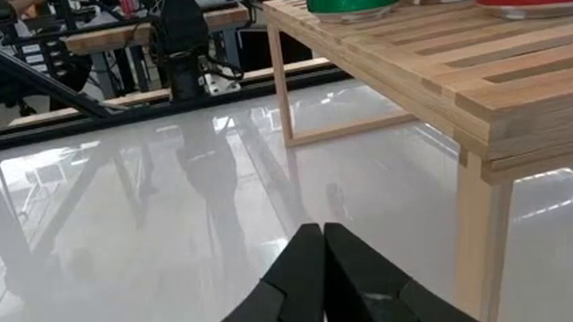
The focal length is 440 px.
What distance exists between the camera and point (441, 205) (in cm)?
39.5

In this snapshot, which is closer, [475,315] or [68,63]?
[475,315]

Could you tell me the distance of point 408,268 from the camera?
0.33 metres

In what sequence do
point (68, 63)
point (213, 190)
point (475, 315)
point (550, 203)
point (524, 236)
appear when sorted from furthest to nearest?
point (68, 63) > point (213, 190) > point (550, 203) > point (524, 236) > point (475, 315)

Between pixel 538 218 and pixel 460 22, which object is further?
pixel 538 218

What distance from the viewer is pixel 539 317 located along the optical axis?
27.4 centimetres

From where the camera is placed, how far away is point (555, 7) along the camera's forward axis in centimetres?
22.1

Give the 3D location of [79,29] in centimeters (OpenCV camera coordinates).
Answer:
(-99.2, -63.1, 212.1)

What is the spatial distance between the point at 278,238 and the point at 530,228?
0.672 ft

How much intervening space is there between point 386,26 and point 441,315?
0.24 metres

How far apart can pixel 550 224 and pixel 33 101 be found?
2.87 metres

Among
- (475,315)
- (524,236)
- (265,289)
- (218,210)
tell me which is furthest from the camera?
(218,210)

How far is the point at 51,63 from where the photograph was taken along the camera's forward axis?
2093 millimetres

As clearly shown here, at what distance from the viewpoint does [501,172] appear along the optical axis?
14.7 cm

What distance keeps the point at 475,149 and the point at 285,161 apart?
375 millimetres

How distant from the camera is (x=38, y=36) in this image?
2.04 metres

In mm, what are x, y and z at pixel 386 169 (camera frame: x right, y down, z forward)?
(106, 10, 467)

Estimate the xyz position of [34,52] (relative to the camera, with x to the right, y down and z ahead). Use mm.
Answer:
(-1183, -509, 2067)

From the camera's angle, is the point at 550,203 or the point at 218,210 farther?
the point at 218,210

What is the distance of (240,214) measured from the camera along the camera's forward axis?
16.91 inches

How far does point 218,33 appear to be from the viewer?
2385 mm

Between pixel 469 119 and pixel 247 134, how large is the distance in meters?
0.48

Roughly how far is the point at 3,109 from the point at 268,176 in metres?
2.88
